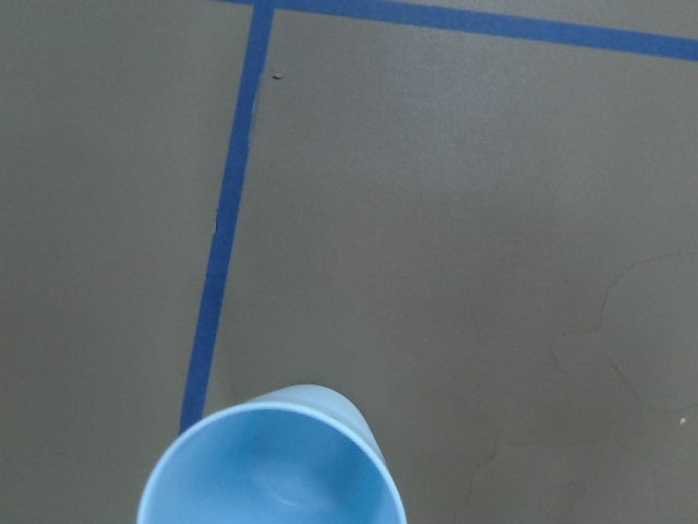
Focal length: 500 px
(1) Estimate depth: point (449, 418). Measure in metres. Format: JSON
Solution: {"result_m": 0.23}
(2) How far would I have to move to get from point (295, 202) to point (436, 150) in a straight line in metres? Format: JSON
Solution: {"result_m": 0.07}
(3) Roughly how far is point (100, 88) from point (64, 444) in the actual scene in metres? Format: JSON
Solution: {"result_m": 0.17}
